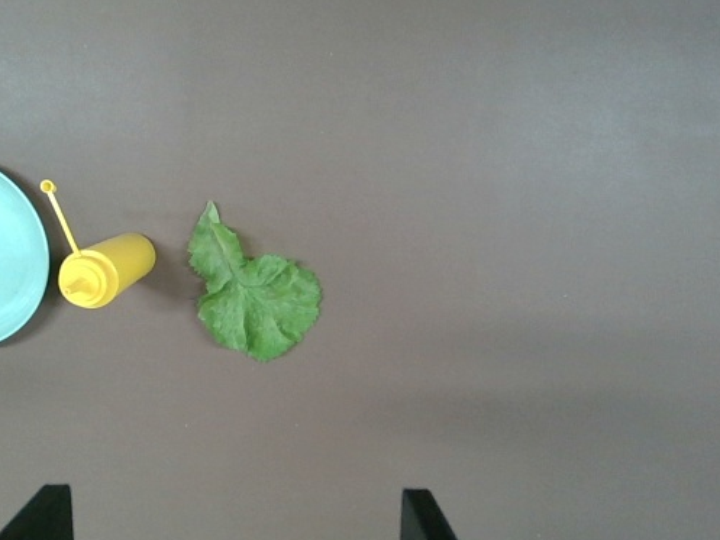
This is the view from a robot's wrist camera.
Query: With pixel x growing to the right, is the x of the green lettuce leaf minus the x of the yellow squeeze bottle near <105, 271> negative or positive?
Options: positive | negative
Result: positive
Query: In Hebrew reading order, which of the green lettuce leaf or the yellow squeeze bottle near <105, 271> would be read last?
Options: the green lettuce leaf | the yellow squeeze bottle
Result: the yellow squeeze bottle
